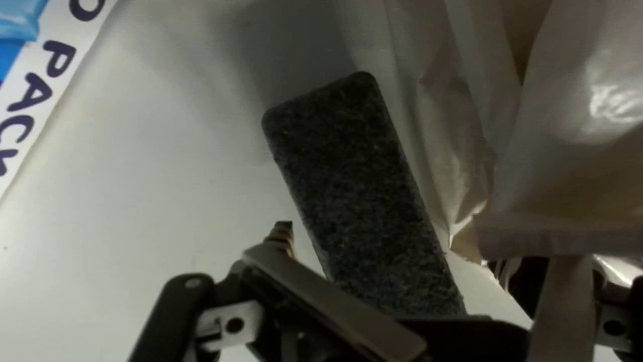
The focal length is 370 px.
Question: Along the viewing direction, how far away is the spot at pixel (403, 187)?
Answer: 15.5 centimetres

Question: Who's farther from the camera here, the spot at pixel (278, 97) or the block at pixel (358, 191)?
Answer: The spot at pixel (278, 97)

Question: i need the depth for the spot at pixel (115, 157)
Answer: 18.4 centimetres

Question: Depth reading at the spot at pixel (101, 24)?
Answer: 17.0 centimetres

Question: From this vantage point, how far off is the spot at pixel (213, 86)?
Answer: 18.1 centimetres

Question: The block at pixel (358, 191) and the spot at pixel (115, 157): distance?
Answer: 12.3 centimetres

Question: Tell me the distance from the camera to the spot at pixel (248, 219).
Answer: 18.7 centimetres

Question: Find the depth of the spot at pixel (212, 101).
Answer: 18.2 centimetres

